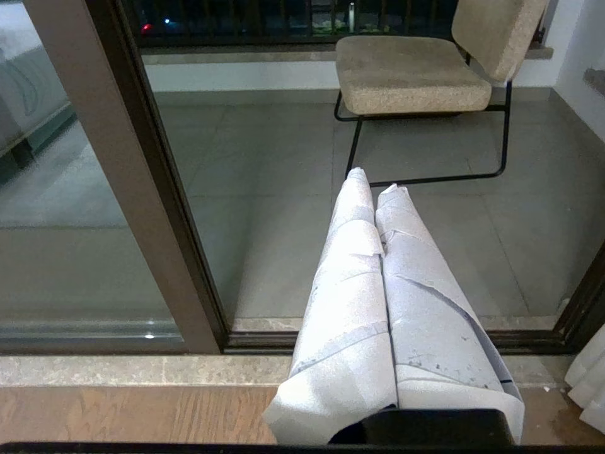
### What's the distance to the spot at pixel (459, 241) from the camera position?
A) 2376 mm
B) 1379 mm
B

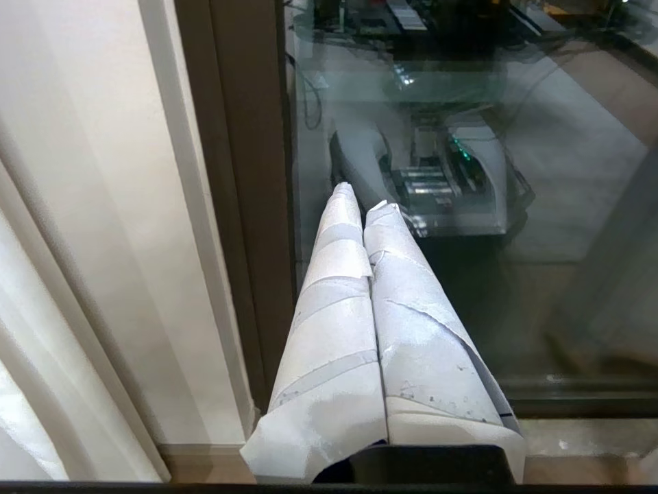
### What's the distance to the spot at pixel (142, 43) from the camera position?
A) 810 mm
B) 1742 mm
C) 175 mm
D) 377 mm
D

